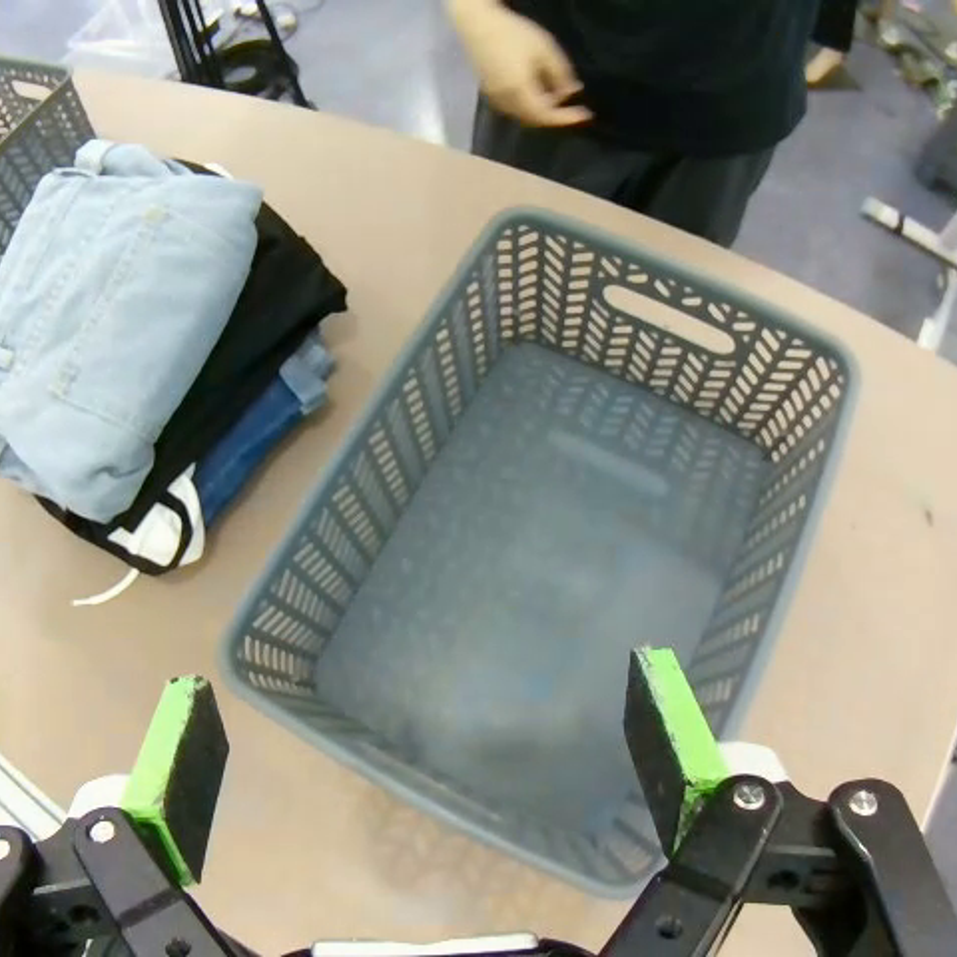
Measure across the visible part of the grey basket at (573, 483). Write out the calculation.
Actual size ≈ 22.0 cm
Opposite edges: (360, 423), (766, 652)
Size in the image = √((766 − 360)² + (652 − 423)²) = 466 px
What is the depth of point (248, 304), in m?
0.440
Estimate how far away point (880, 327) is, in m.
0.497
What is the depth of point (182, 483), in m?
0.431
